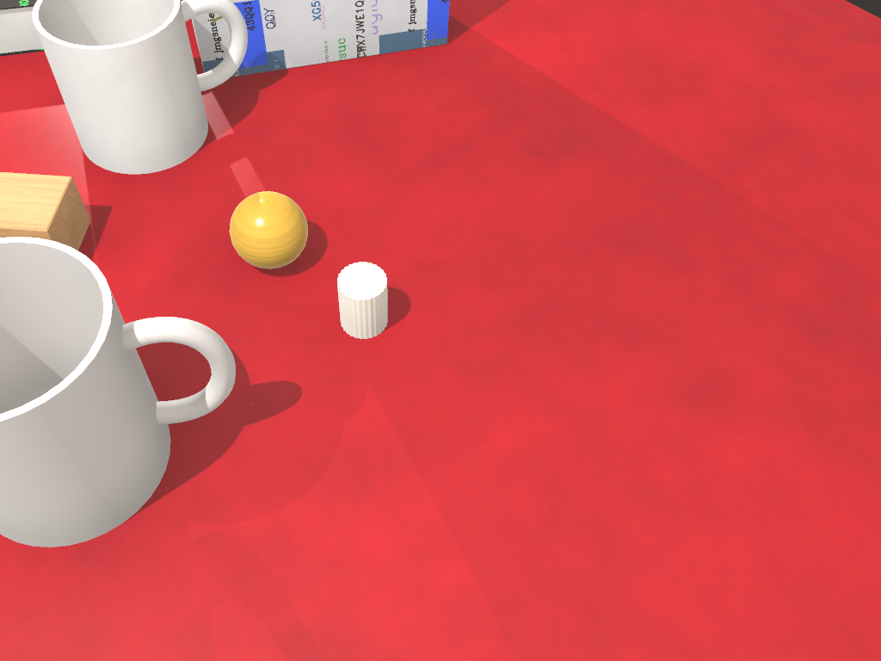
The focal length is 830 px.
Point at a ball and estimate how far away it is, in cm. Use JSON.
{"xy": [268, 230], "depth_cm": 41.3}
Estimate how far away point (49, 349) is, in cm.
37.1
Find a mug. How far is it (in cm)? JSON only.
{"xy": [95, 415], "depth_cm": 30.1}
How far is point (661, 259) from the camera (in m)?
0.46
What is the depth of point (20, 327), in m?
0.35
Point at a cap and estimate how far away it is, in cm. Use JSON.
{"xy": [363, 299], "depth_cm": 39.3}
